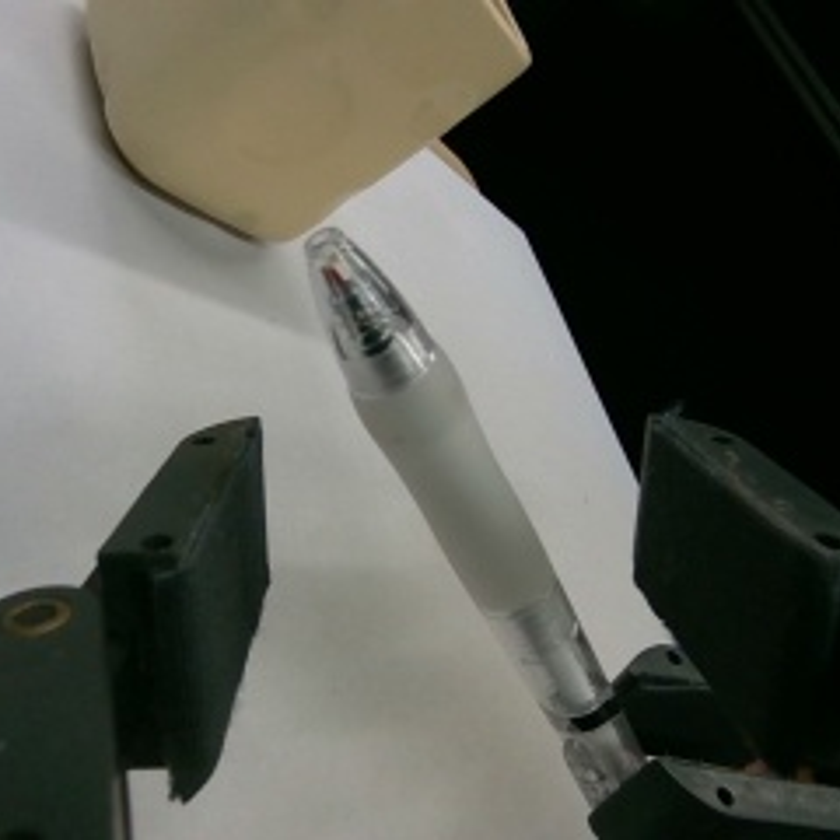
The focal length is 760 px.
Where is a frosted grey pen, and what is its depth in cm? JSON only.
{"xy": [411, 397], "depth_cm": 7.8}
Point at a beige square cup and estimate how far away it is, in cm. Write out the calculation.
Location: (274, 96)
Opposite edges: (106, 120), (456, 120)
Apparent span = 456 - 106 = 350 px
Actual span ≈ 10.4 cm
Depth = focal length * actual span / apparent span = 760 * 10.4 / 350 = 22.6 cm
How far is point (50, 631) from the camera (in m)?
0.06
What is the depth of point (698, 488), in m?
0.09
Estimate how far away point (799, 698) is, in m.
0.07
